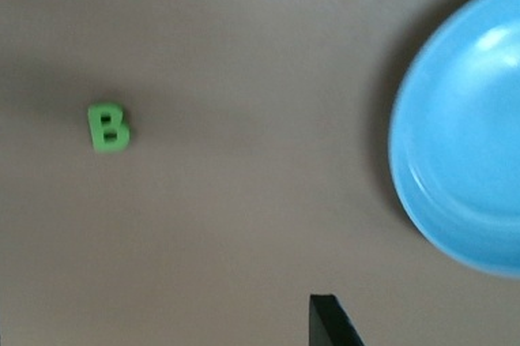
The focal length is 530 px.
### My camera shows the blue plate near [504, 142]; should I move up or down in this frame to point straight at it?
Up.

### Which way to the blue plate near [504, 142] from the tool tip, left or right?
Right.

### how far till the fingertips are even with the blue plate near [504, 142]
Answer in millimeters.
Roughly 177 mm.

